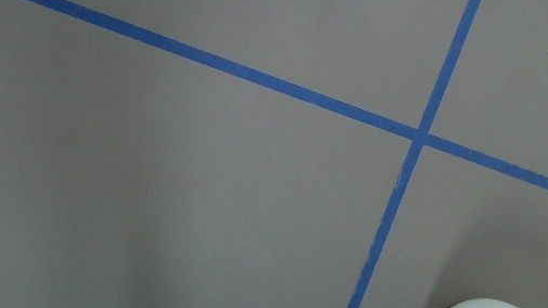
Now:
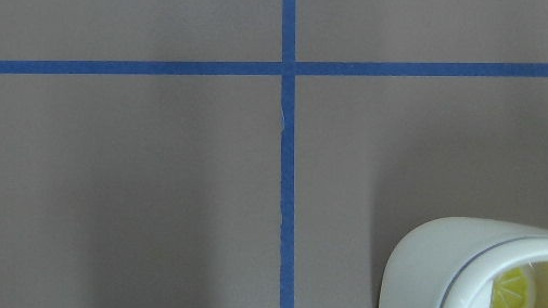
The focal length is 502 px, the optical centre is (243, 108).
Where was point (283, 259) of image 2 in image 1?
[357, 291]
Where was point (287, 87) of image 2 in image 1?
[413, 152]
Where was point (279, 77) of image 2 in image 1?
[410, 142]
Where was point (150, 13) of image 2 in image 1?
[321, 46]
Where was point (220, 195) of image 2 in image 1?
[326, 225]
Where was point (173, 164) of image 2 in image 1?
[295, 186]
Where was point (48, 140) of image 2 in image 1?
[192, 130]
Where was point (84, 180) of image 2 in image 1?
[213, 176]
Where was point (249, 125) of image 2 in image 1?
[370, 174]
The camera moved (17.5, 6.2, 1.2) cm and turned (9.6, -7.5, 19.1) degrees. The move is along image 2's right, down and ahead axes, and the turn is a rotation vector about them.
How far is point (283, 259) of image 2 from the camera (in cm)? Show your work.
In image 1: (357, 291)
Lens distortion: small
Corrected for the turn = (357, 291) rotated by (-9.6, 7.5, -19.1) degrees = (516, 337)
Shift in x = 516 − 283 = 233 px
Pixels from centre = 516 − 243 = 273 px
Depth = (focal length × move right − pixels from centre × move ahead) ÷ shift = (502 × 17.5 − 273 × 1.2) ÷ 233 = (8785 − 327.6) ÷ 233 = 8457.4 ÷ 233 = 36.3 cm
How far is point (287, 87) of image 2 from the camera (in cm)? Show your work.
In image 1: (413, 152)
Lens distortion: small
Corrected for the turn = (413, 152) rotated by (-9.6, 7.5, -19.1) degrees = (513, 167)
Shift in x = 513 − 287 = 226 px
Pixels from centre = 513 − 243 = 270 px
Depth = (focal length × move right − pixels from centre × move ahead) ÷ shift = (502 × 17.5 − 270 × 1.2) ÷ 226 = (8785 − 324) ÷ 226 = 8461 ÷ 226 = 37.4 cm
